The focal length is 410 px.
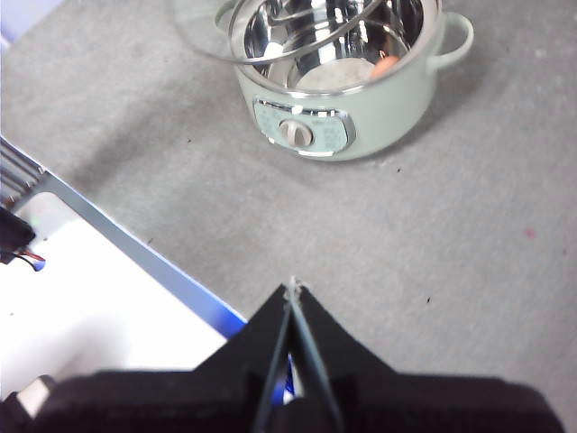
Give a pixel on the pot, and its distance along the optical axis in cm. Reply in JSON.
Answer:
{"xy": [388, 118], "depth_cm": 44.2}

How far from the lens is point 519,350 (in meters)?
0.386

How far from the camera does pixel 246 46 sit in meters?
0.469

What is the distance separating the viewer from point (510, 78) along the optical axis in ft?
1.710

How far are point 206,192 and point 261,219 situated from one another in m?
0.090

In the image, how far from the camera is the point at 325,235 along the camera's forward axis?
47.9cm

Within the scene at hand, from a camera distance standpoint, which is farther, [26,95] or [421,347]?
[26,95]

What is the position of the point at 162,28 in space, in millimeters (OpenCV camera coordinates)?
(-228, -321, 702)

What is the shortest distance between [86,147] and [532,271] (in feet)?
2.004

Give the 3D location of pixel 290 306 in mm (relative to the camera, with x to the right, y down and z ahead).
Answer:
(-1, 25, 111)

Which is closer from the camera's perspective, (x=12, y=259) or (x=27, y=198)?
(x=12, y=259)

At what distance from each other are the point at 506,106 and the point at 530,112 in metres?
0.028

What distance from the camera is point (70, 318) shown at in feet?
1.616

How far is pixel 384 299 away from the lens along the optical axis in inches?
17.05

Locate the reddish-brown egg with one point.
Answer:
(387, 63)

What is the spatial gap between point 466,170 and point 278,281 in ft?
0.840

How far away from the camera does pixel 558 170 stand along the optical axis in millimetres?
456

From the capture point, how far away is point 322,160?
1.650 ft
